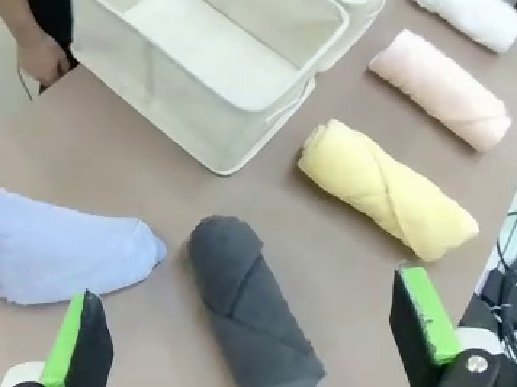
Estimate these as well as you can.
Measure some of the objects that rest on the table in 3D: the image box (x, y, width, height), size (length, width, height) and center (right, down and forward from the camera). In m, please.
- yellow rolled towel: [298, 120, 181, 142]; [0.230, 0.072, 0.082]; [0.152, 0.007, 0.640] m

